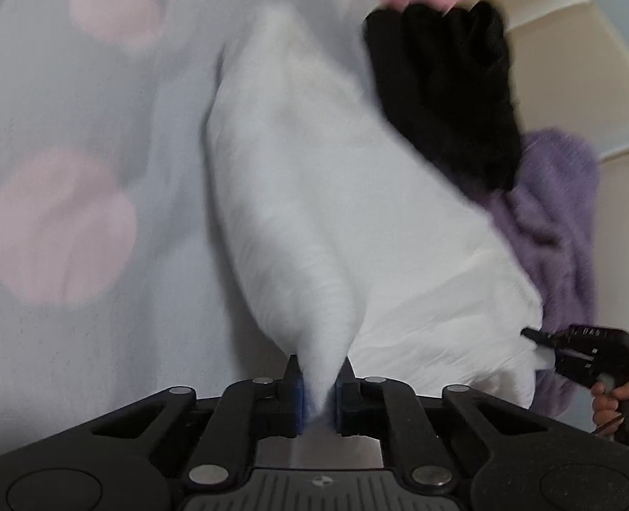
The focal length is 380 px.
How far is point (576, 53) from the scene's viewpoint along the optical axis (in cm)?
73.7

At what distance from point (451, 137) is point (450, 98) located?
0.048m

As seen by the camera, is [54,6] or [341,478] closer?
[341,478]

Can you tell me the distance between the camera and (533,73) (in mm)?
826

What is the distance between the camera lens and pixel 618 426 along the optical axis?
0.281 metres

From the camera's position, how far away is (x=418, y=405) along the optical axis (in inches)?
3.38

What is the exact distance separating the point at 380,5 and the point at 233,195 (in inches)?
26.90

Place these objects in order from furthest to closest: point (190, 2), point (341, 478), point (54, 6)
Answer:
point (190, 2) → point (54, 6) → point (341, 478)

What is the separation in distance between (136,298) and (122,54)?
0.136 meters

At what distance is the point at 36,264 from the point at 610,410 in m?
0.495

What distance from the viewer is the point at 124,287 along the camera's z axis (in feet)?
0.469

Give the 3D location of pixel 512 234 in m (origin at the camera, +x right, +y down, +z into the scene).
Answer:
(0.329, -0.038, 0.576)

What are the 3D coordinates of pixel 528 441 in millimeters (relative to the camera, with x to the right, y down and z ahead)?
(43, 36, 60)

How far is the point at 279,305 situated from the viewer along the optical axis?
0.152 m

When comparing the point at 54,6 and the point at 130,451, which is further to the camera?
the point at 54,6

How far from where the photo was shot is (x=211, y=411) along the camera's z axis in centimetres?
8.7

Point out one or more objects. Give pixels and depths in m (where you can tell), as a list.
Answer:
- white garment (349, 218)
- black clothes (447, 85): 0.387 m
- dotted bedspread (54, 148): 0.131 m

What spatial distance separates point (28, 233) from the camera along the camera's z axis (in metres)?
0.115
